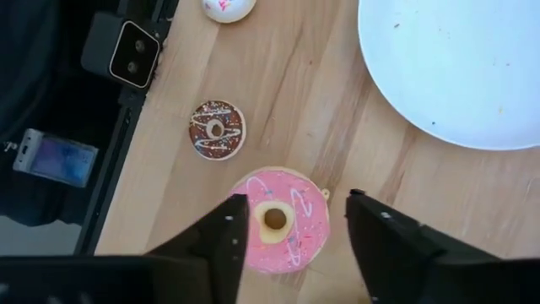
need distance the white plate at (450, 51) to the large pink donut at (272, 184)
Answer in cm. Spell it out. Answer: Seventeen centimetres
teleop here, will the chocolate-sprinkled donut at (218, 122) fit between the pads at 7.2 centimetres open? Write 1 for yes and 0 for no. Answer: 1
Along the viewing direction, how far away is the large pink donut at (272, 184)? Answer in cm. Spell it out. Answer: Twenty centimetres
